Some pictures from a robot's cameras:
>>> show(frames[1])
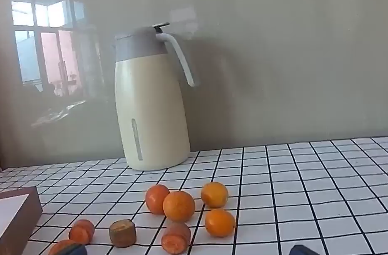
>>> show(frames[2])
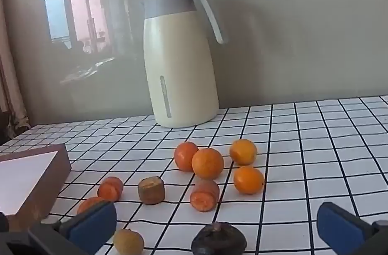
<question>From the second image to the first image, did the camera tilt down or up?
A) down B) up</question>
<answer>B</answer>
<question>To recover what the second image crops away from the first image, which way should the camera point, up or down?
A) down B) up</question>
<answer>B</answer>
